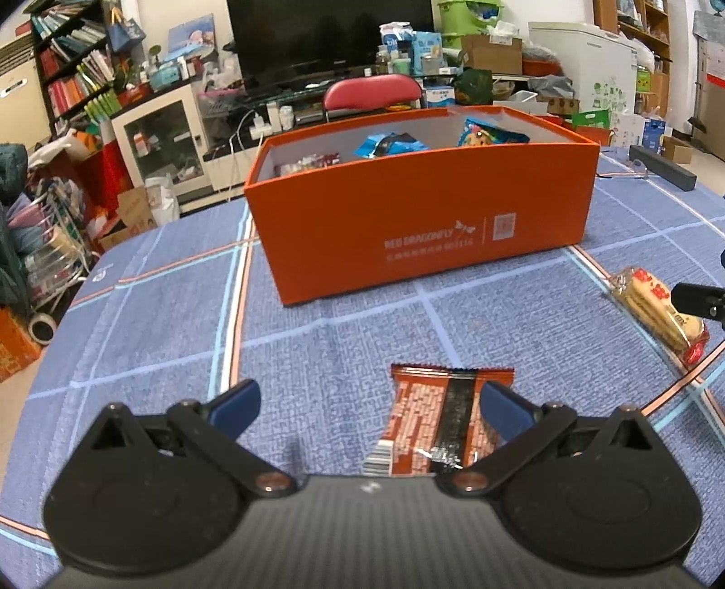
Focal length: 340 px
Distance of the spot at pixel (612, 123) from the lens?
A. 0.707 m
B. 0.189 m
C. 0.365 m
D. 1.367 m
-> D
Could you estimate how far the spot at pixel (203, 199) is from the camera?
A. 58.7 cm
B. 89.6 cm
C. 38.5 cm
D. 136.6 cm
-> D
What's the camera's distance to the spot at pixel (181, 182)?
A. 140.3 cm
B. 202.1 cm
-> A
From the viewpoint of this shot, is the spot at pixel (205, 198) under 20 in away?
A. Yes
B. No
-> B
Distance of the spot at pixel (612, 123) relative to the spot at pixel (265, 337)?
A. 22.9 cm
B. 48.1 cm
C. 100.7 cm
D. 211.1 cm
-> D
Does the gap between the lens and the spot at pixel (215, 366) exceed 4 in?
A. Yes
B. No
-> A
